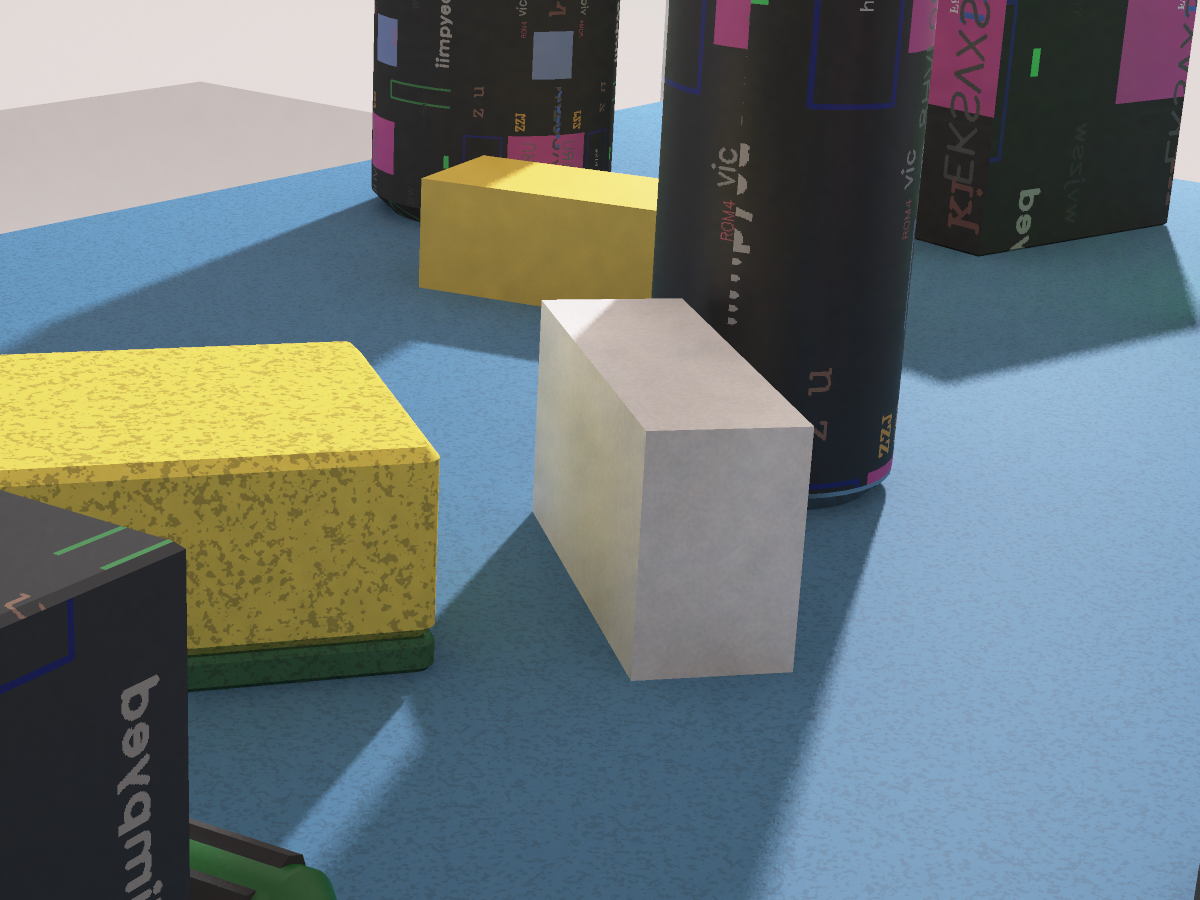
The z-distance from the camera to the block near 671,487 is 34.8 centimeters.
The surface at 805,514 has a depth from the camera of 35.5 centimeters.
As far as I can tell, the surface at 336,302 is 57.5 centimeters from the camera.
The difference in camera distance, the surface at 590,694 minus the surface at 66,571, is 15.9 centimeters.
The distance between the lens and the surface at 238,877 is 25.2 centimeters.
The z-distance from the camera to the surface at 242,652 is 34.6 centimeters.
